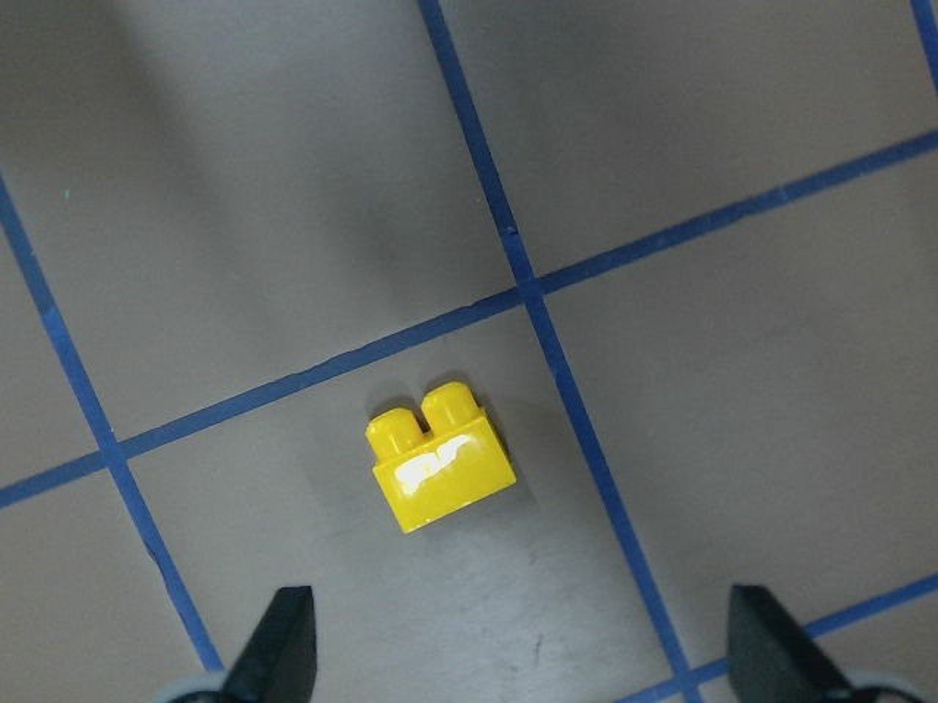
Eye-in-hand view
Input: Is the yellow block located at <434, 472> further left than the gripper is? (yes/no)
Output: yes
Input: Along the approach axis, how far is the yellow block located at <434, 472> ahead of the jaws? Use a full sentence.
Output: In the pointing direction, the distance still to close between the jaws and the yellow block located at <434, 472> is 17.4 centimetres.
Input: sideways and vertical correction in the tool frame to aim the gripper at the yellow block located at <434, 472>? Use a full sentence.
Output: To line the gripper up with the yellow block located at <434, 472> in its own frame, it should move 3.3 centimetres left and 2.1 centimetres down.
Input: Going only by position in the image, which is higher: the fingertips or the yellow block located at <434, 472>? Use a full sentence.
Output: The yellow block located at <434, 472> is higher in the image.
